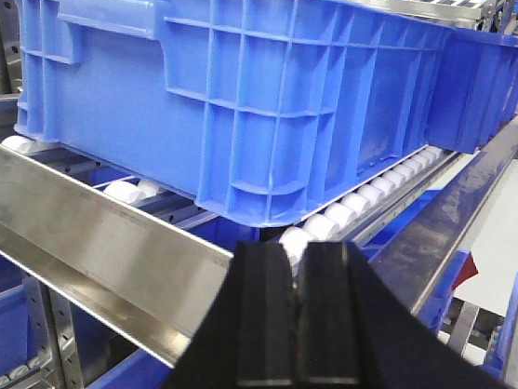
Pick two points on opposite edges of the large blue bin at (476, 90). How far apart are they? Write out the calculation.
Actual size ≈ 16.8 cm
Edges: (458, 150), (494, 34)
Size in the image = sqrt((494 - 458)^2 + (150 - 34)^2) = 121 px
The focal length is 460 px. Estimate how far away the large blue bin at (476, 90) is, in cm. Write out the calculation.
Distance = focal length * actual size / size in the image = 460 * 16.8 / 121 = 63.9 cm
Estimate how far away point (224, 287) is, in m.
0.09
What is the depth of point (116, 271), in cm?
31.3
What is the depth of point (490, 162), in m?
0.56
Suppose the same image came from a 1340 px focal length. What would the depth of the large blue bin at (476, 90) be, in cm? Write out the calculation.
Distance = focal length * actual size / size in the image = 1340 * 16.8 / 121 = 186.0 cm
